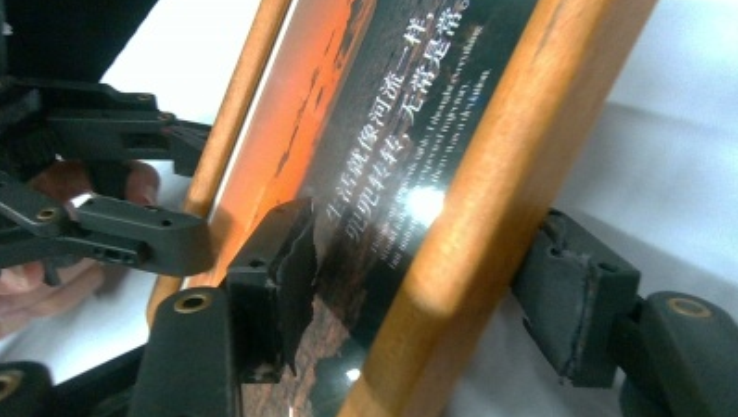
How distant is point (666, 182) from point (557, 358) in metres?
0.059

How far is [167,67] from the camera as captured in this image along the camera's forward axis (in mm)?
323

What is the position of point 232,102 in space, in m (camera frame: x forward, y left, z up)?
(0.146, 0.049, 0.038)

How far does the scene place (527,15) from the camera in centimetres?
6.9

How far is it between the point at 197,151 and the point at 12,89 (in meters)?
0.084

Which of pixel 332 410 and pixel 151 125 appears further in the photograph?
pixel 151 125

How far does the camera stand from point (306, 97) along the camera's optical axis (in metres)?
0.125

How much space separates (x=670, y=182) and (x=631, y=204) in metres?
0.010

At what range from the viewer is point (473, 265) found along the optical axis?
69 millimetres

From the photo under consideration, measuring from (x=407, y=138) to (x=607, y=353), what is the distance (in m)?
0.054

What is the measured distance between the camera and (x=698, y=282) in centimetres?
8.9

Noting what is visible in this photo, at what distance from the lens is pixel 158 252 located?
13.0 centimetres

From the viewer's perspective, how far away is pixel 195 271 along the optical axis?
0.441ft

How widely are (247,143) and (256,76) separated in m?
0.024

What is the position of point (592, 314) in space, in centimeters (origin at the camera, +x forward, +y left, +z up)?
(6.7, -3.8, -1.8)

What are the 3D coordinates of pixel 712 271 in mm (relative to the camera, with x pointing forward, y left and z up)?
(89, -77, -14)

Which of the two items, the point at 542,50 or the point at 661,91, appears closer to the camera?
the point at 542,50

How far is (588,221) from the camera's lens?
0.350 ft

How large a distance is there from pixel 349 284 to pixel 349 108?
40 mm

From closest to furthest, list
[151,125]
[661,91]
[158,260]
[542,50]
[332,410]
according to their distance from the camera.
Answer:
[542,50] < [332,410] < [661,91] < [158,260] < [151,125]

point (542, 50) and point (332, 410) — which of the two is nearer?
point (542, 50)

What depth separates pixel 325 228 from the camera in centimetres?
9.4

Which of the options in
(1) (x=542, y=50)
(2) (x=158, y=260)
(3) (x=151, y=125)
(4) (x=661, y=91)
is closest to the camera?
(1) (x=542, y=50)
